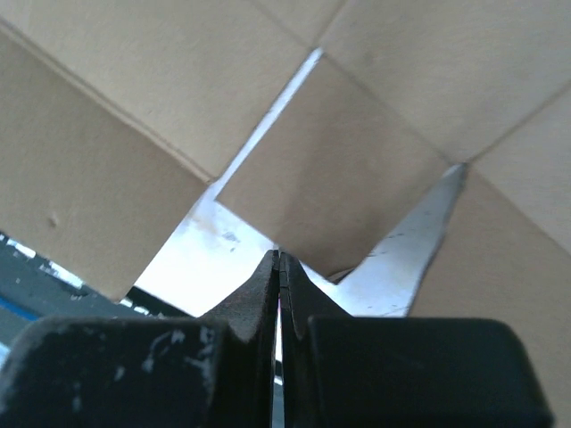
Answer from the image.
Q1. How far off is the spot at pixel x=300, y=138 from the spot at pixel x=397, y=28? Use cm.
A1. 4.4 centimetres

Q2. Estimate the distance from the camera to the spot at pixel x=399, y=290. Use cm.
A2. 14.7 centimetres

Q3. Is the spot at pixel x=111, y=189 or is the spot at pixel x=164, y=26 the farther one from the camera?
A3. the spot at pixel x=111, y=189

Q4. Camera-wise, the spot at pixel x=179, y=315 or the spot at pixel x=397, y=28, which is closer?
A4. the spot at pixel x=397, y=28

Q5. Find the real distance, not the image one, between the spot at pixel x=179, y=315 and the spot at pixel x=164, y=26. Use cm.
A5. 14.4 centimetres

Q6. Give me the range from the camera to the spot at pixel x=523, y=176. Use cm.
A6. 11.1 centimetres

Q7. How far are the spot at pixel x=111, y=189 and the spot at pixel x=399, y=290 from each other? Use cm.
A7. 12.4 centimetres

